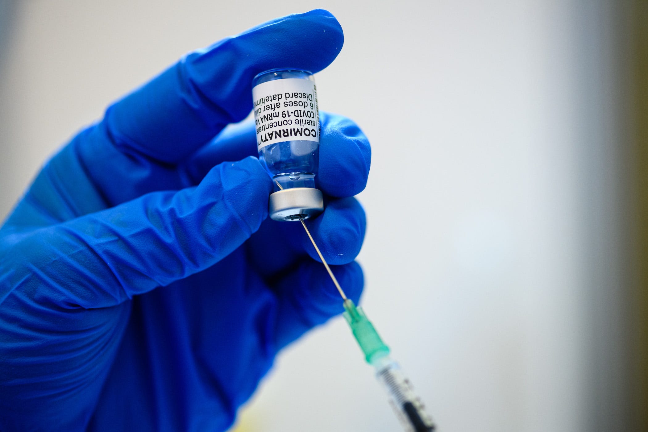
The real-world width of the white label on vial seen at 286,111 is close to 1.6 centimeters.
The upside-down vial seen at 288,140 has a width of 1.5 centimeters.
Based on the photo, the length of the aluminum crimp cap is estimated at 1.4 centimeters.
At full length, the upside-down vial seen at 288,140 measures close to 3.8 centimeters.
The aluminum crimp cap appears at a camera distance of 11.7 centimeters.
